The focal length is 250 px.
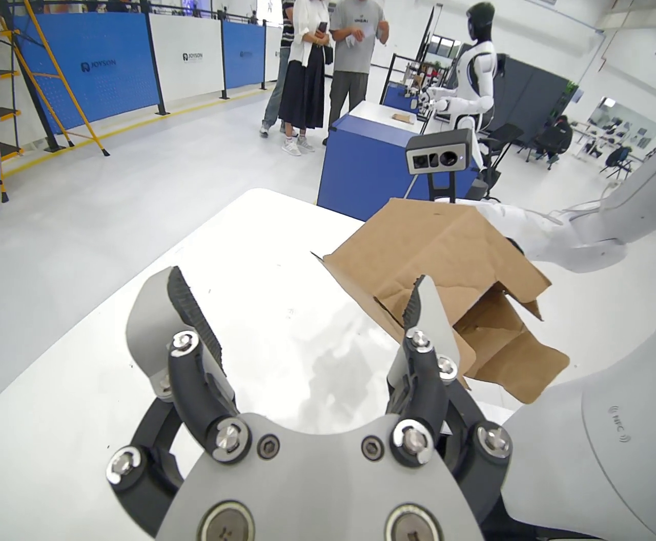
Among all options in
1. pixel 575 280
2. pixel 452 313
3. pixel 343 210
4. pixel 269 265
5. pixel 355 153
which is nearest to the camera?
pixel 452 313

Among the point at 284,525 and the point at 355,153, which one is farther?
the point at 355,153

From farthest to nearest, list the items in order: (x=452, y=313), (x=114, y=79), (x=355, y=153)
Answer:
(x=114, y=79)
(x=355, y=153)
(x=452, y=313)

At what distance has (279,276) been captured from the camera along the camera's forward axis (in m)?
0.545

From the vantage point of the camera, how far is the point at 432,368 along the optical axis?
0.079 meters

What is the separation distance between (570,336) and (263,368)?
2.086 metres

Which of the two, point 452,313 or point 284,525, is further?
point 452,313

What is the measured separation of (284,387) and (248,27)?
17.338 ft

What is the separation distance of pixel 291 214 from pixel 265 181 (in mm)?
1672

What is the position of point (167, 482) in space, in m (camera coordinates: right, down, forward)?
(-0.041, 0.055, 0.062)

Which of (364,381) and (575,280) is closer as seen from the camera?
(364,381)

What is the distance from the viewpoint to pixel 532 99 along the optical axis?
13.694ft

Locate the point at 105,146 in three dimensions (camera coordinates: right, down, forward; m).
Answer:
(-2.024, -1.242, 2.195)

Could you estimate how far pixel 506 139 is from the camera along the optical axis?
2501 millimetres

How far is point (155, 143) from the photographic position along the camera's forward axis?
2.386 metres

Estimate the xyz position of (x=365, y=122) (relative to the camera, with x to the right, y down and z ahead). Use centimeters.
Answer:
(22.8, -74.8, 117.0)

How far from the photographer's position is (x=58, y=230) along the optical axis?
138.7cm

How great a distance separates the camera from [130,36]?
7.298 feet

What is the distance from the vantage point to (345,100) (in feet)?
8.269

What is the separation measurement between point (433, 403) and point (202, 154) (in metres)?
2.869

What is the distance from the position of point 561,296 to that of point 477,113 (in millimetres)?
1626

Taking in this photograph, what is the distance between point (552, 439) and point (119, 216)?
84.70 inches

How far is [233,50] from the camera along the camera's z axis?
3.552 m
